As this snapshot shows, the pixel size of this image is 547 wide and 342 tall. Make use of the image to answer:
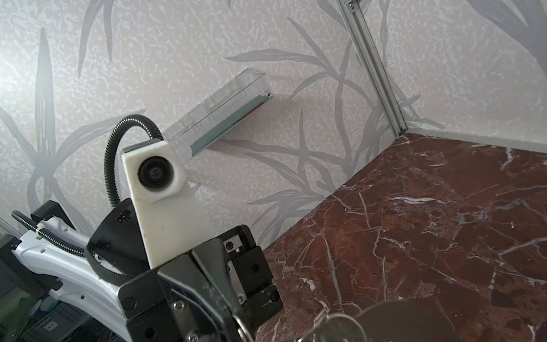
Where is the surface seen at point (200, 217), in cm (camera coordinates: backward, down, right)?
(-20.1, 3.4, -5.7)

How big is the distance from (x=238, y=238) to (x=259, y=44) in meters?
0.63

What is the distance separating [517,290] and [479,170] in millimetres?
261

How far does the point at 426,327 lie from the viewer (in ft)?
1.25

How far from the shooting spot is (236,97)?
61.3 centimetres

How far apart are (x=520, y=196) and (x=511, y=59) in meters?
0.23

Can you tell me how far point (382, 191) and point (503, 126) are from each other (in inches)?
10.43

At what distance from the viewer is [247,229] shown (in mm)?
213

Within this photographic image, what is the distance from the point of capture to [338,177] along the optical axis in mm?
876

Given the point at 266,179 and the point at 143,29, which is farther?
the point at 266,179

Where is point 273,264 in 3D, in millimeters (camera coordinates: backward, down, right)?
(-692, 234, -3)

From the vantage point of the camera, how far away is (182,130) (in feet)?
2.11

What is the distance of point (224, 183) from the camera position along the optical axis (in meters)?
0.77

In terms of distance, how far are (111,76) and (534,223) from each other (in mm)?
862

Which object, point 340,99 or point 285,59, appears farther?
point 340,99

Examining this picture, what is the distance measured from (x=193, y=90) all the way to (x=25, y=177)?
1.503 ft

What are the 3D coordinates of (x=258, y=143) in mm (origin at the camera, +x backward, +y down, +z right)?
(-779, -70, -47)

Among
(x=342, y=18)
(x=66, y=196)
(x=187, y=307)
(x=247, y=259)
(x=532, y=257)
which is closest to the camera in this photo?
(x=187, y=307)

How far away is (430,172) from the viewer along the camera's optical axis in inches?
24.75

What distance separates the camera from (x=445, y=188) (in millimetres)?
566

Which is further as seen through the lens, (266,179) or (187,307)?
(266,179)

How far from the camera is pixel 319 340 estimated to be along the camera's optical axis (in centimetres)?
8.4

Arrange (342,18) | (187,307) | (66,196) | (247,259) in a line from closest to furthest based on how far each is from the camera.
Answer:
(187,307) < (247,259) < (66,196) < (342,18)
